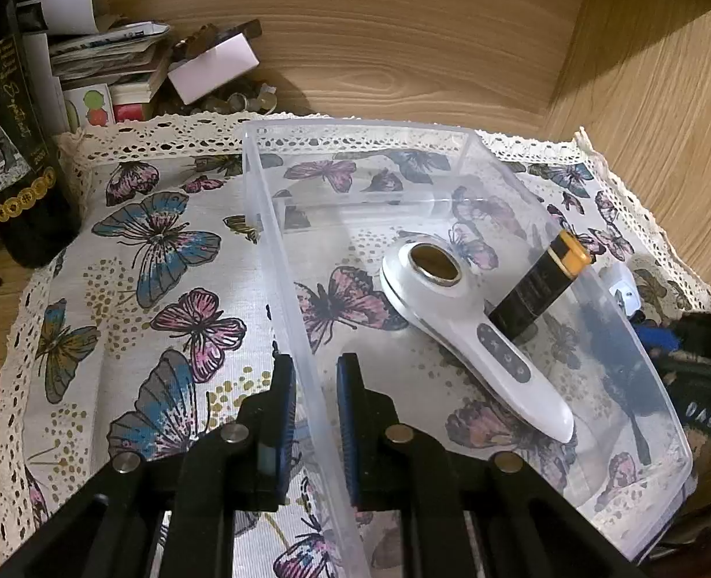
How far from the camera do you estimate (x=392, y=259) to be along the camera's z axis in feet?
0.627

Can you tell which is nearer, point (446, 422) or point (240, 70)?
point (446, 422)

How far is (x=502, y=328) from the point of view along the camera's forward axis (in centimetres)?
20.2

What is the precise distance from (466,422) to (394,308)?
7.9 centimetres

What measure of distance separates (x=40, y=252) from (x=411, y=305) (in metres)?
0.254

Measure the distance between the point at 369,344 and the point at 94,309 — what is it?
0.163 meters

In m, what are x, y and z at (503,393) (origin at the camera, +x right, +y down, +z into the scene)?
(0.079, 0.055, 0.170)

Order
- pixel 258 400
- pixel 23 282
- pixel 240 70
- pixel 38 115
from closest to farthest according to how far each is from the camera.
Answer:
pixel 258 400 < pixel 38 115 < pixel 23 282 < pixel 240 70

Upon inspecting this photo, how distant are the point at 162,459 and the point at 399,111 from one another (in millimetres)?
428

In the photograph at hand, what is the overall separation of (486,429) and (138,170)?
29.6cm

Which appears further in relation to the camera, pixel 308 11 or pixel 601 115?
pixel 601 115

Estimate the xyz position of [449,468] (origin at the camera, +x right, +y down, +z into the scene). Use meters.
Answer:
(0.021, 0.039, 0.068)

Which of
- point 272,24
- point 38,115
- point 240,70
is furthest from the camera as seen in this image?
point 272,24

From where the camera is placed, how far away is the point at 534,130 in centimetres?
46.3

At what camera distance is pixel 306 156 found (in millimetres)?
208

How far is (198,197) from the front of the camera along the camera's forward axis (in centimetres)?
23.6

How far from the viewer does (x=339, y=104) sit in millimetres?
365

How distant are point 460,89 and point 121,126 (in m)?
0.388

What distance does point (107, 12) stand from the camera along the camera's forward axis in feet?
0.625

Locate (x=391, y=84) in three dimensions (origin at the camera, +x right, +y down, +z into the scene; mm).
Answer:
(47, -237, 364)

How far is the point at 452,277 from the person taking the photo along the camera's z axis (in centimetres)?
18.4

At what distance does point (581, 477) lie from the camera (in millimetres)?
157

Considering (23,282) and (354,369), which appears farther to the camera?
(23,282)
